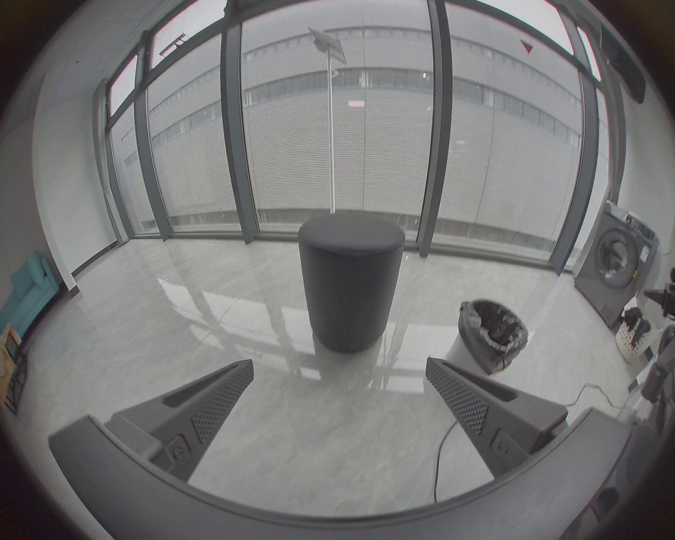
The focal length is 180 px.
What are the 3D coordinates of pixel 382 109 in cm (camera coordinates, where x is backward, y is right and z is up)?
(-89.7, 28.3, 102.0)

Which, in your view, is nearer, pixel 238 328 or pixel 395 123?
pixel 238 328

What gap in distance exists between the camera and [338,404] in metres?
0.52

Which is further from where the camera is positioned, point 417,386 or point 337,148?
point 337,148

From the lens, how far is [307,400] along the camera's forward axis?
0.52 metres

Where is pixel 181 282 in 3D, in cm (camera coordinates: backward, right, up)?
(-105.4, -110.7, -8.3)

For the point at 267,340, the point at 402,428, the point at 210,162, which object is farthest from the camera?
the point at 210,162

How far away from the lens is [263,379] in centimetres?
57.7

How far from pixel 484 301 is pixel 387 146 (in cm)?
105.9

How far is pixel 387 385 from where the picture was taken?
560 mm

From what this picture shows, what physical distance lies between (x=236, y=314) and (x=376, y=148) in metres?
1.30

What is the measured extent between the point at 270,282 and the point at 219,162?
1207 millimetres

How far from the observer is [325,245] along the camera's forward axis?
46.2cm

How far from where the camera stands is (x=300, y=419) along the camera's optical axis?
46.9cm

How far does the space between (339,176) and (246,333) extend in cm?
113.0

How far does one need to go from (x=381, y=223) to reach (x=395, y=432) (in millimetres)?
654

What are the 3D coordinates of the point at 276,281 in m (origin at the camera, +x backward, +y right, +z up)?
(-1.066, -0.364, -0.060)

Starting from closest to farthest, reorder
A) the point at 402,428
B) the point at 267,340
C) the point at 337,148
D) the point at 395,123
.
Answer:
the point at 402,428 → the point at 267,340 → the point at 395,123 → the point at 337,148

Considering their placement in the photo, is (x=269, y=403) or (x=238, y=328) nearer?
(x=269, y=403)

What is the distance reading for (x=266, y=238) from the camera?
150.0 cm

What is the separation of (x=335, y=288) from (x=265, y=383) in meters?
0.44

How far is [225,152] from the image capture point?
47.70 inches

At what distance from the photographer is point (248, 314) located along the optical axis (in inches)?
33.51
